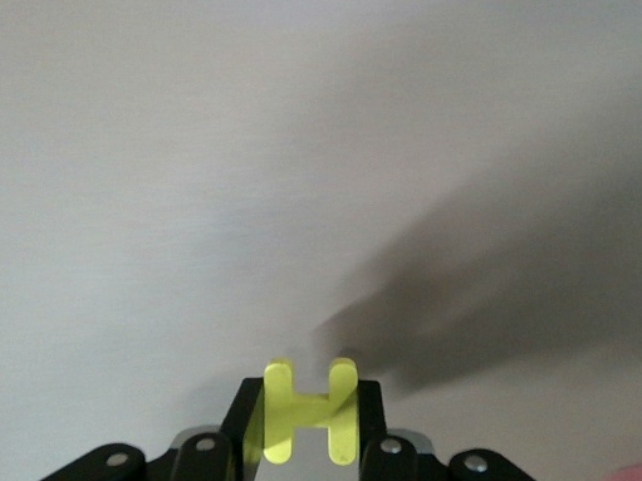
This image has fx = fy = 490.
Q: Which is farther out, the spot at pixel [131, 376] or the spot at pixel [437, 192]?
A: The farther one is the spot at pixel [131, 376].
Q: I want to know how far the spot at pixel [385, 265] is from the camera. I need it in cm.
A: I'd say 16.3 cm.
Q: If you stretched a string from the spot at pixel [640, 62] straight to the spot at pixel [385, 265], how long would it be in cm?
A: I'd say 9.3 cm.
Q: Give me the depth of the spot at pixel [640, 62]. I need it in cm.
A: It's roughly 12.5 cm from the lens.
Q: Tell me the distance from the camera to the spot at pixel [285, 435]. I need it in cm.
A: I'd say 14.5 cm.
